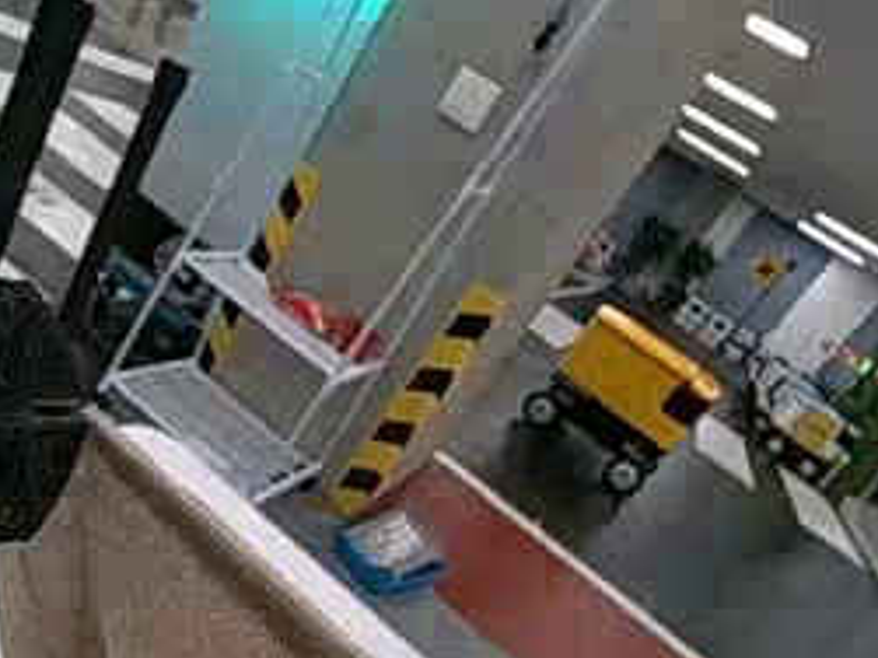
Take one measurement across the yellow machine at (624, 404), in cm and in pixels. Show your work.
Physical size ≈ 67.1 cm
Opposite edges: (565, 357), (672, 442)
Apparent size = √((672 − 565)² + (442 − 357)²) = 137 px
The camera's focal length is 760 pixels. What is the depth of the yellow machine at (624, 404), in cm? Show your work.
Distance = focal length × physical size / apparent size = 760 × 67.1 / 137 = 372.2 cm
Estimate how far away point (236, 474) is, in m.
2.05
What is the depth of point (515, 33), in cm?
186.3
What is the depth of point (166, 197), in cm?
243.8
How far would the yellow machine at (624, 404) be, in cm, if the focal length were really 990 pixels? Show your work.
Distance = focal length × physical size / apparent size = 990 × 67.1 / 137 = 484.9 cm
